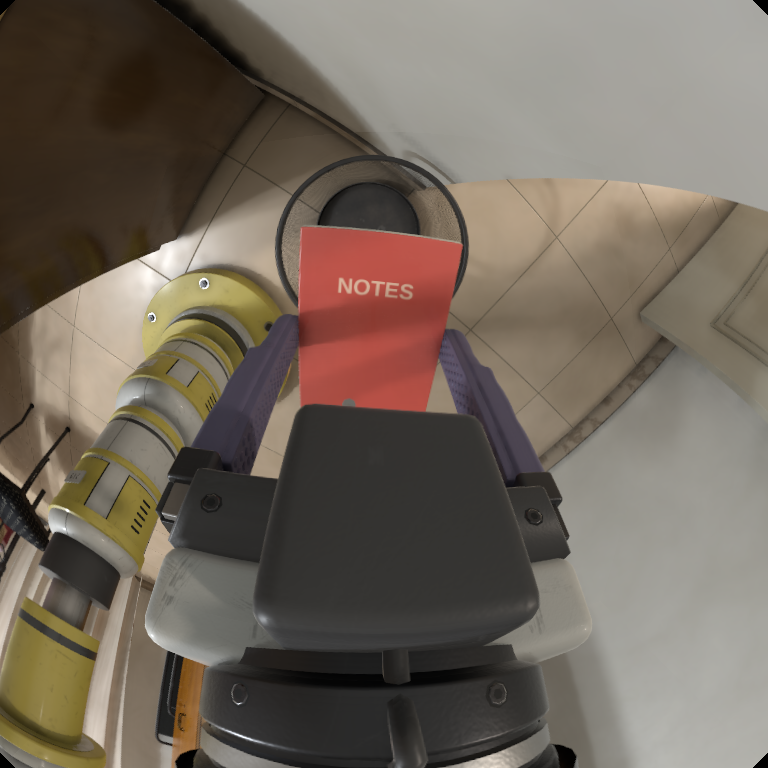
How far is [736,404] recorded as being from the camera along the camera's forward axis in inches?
20.06

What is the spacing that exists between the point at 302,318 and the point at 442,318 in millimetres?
70

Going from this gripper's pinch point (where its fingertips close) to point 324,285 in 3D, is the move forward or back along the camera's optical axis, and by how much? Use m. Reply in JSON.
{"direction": "back", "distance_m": 0.021}

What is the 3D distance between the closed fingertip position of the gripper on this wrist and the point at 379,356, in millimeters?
12

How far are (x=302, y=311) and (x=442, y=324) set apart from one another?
0.231ft

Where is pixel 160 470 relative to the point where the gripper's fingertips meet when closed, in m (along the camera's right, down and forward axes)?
(-0.325, 0.154, 0.218)

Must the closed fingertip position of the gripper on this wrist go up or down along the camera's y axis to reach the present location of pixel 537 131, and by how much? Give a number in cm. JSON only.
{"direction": "up", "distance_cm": 11.5}

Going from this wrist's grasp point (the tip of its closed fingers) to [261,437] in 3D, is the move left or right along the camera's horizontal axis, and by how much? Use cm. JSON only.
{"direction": "left", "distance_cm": 3.5}

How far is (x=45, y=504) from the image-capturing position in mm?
1195

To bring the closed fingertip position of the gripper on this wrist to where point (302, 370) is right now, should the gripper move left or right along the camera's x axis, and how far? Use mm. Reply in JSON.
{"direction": "left", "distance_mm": 38}

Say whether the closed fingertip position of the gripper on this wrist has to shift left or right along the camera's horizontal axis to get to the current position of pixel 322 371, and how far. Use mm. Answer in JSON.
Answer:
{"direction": "left", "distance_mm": 26}

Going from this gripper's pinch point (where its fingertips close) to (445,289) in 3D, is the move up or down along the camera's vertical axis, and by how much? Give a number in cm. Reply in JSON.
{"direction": "up", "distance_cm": 2.0}

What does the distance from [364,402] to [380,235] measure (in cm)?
9.4

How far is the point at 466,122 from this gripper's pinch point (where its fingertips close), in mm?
181

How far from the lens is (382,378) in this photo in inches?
6.94

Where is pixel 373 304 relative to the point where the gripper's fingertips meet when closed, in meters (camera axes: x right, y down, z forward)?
(0.002, -0.013, -0.014)

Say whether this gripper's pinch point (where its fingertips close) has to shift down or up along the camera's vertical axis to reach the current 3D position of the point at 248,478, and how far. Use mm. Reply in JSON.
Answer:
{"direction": "down", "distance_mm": 45}

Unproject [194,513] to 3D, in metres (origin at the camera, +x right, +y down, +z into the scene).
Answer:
(-0.037, 0.025, 0.051)

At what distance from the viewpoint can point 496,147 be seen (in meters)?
0.183

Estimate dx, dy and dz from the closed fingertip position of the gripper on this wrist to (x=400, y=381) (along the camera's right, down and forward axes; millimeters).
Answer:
(16, 24, 11)
